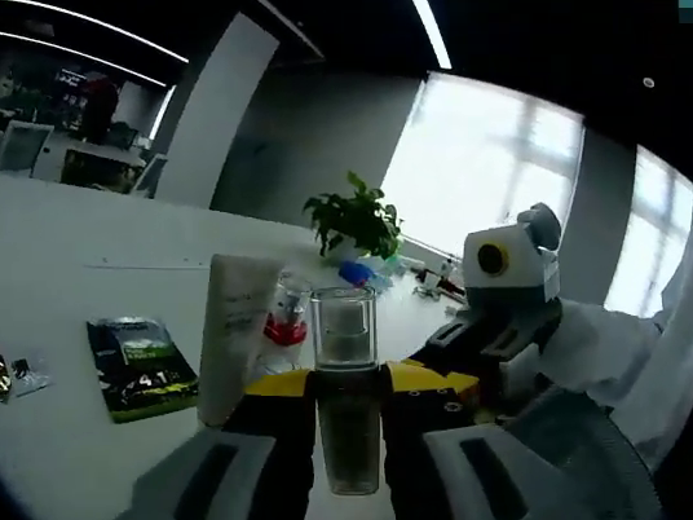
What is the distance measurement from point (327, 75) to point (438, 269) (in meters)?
2.747

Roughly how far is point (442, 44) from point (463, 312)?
8.256 ft

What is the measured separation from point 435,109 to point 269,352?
2911 millimetres

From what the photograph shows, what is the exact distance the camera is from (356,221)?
1009 mm

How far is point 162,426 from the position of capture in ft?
0.581

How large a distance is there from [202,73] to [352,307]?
316.2cm

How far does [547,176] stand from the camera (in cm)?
191.9

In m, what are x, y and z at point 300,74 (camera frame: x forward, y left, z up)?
(3.162, 0.655, 2.579)

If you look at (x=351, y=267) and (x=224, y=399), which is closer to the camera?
(x=224, y=399)

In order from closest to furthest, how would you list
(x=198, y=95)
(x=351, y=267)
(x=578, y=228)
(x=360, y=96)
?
(x=351, y=267), (x=578, y=228), (x=198, y=95), (x=360, y=96)

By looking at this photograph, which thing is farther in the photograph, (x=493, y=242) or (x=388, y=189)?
(x=388, y=189)

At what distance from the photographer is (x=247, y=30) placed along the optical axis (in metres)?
2.143

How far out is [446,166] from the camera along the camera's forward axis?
2380 millimetres

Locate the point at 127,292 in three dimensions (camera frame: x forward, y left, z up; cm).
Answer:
(32.7, 34.4, -5.9)

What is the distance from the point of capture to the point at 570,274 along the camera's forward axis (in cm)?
178.3

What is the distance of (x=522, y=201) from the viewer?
6.728ft

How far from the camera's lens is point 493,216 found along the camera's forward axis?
2.187 m
